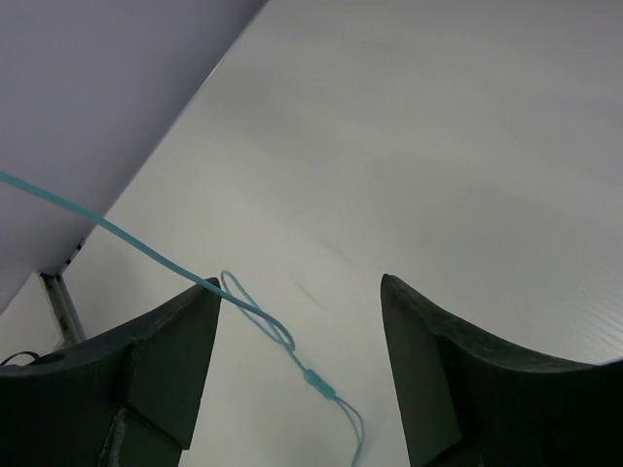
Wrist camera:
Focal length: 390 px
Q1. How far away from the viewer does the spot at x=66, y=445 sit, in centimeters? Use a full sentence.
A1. Measured from the camera, the spot at x=66, y=445 is 6.1 centimeters away.

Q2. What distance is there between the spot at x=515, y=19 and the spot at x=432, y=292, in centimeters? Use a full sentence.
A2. In the real scene, the spot at x=515, y=19 and the spot at x=432, y=292 are separated by 25.9 centimeters, point to point.

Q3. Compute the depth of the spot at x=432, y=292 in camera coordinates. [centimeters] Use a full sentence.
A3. The range from the camera to the spot at x=432, y=292 is 28.6 centimeters.

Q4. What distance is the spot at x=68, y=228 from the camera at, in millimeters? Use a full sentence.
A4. From the viewpoint of this photo, the spot at x=68, y=228 is 613 millimeters away.

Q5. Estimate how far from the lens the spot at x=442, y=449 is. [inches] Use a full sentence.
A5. From the lens, the spot at x=442, y=449 is about 3.2 inches away.

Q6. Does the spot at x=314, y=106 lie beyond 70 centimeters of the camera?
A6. No.

